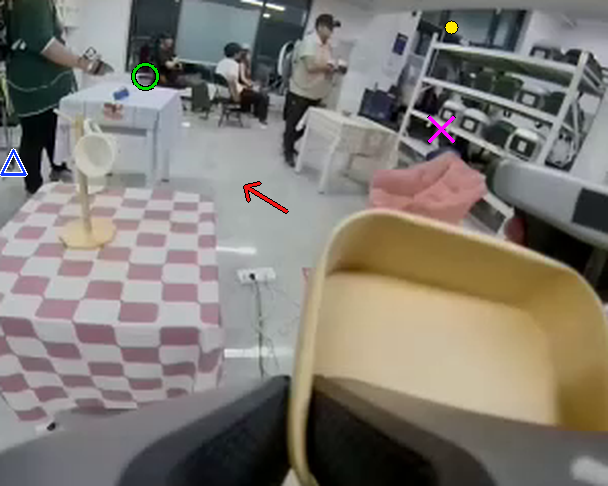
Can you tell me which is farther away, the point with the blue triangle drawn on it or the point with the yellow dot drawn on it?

The point with the yellow dot drawn on it.

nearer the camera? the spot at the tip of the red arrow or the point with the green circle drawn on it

The spot at the tip of the red arrow.

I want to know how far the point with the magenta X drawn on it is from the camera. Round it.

3.9 metres.

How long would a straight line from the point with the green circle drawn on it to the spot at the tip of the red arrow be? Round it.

4.1 metres.

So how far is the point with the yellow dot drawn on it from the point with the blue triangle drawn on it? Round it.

9.0 metres.

